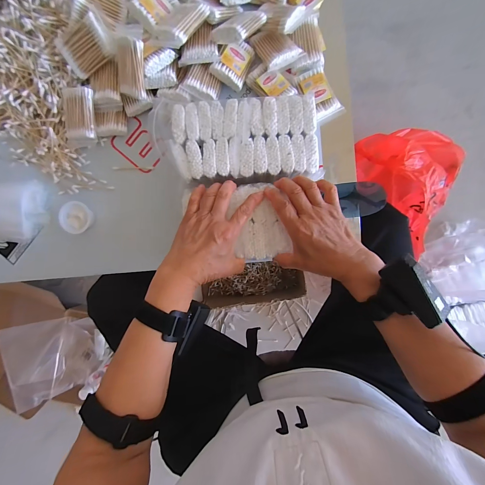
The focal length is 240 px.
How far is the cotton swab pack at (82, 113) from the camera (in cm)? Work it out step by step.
Edges: (76, 87), (82, 147)
Actual size ≈ 10.2 cm
Size in the image = √((82 − 76)² + (147 − 87)²) = 60 px
Depth = focal length × actual size ÷ size in the image = 240 × 10.2 ÷ 60 = 40.8 cm
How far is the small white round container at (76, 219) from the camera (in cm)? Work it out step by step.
Edges: (58, 217), (93, 217)
Actual size ≈ 6.3 cm
Size in the image = 93 − 58 = 35 px
Depth = focal length × actual size ÷ size in the image = 240 × 6.3 ÷ 35 = 43.2 cm
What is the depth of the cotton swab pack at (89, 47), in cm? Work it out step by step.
Edges: (66, 61), (108, 28)
Actual size ≈ 8.2 cm
Size in the image = √((108 − 66)² + (61 − 28)²) = 53 px
Depth = focal length × actual size ÷ size in the image = 240 × 8.2 ÷ 53 = 37.1 cm
